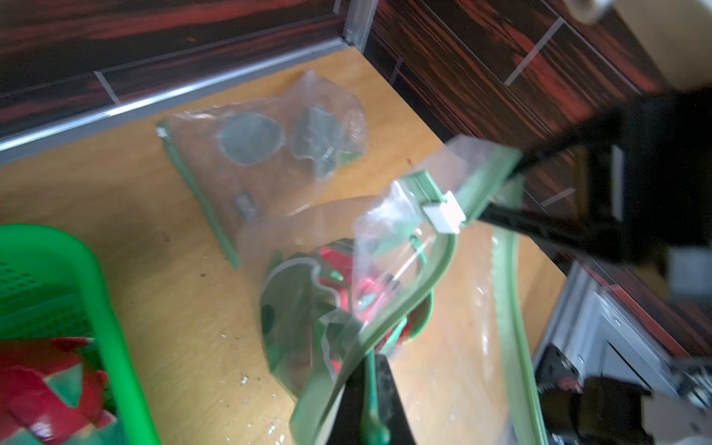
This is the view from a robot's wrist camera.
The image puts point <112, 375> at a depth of twenty centimetres.
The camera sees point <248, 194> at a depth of thirty-eight centimetres.
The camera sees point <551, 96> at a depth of forty-three centimetres.
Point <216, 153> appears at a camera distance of thirty-nine centimetres.
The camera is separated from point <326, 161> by forty-one centimetres.
